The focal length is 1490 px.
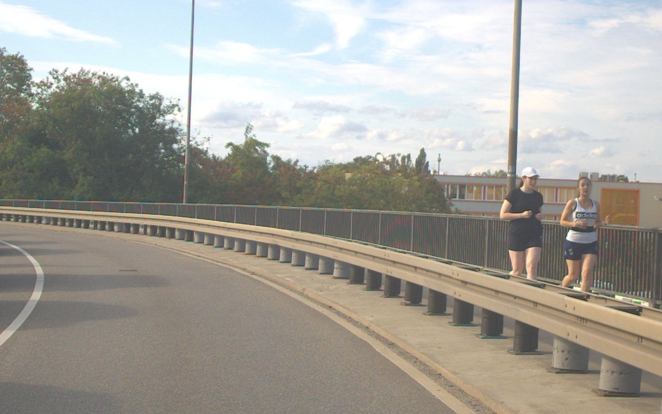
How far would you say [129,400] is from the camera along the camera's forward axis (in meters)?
10.7

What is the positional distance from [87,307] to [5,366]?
626 centimetres

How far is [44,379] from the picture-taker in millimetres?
11894

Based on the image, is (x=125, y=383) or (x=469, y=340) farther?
(x=469, y=340)

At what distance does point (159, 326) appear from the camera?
16.3m

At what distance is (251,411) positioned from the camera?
10.3 m

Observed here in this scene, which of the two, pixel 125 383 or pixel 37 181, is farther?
pixel 37 181

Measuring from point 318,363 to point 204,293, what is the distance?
8841 mm

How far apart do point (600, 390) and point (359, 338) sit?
4764 mm

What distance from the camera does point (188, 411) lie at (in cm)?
1036

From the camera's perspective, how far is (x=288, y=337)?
15.4 m

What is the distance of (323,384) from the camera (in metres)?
11.8

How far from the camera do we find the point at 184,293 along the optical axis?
21562 mm

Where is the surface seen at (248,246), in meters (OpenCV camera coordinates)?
(-1.95, 0.93, 35.03)

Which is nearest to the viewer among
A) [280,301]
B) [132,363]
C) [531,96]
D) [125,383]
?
[125,383]

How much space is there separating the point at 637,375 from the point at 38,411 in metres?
4.12

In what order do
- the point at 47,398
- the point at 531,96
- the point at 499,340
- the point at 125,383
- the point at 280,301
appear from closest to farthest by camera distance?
the point at 47,398 < the point at 125,383 < the point at 499,340 < the point at 280,301 < the point at 531,96

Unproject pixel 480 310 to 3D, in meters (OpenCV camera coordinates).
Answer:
(1.54, 1.06, 15.34)

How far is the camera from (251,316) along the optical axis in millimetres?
17821

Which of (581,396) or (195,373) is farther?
(195,373)

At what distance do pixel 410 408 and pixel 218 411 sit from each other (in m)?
1.35

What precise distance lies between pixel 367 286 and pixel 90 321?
18.1ft

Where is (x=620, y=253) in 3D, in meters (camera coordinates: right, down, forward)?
(3.74, 0.59, 19.28)
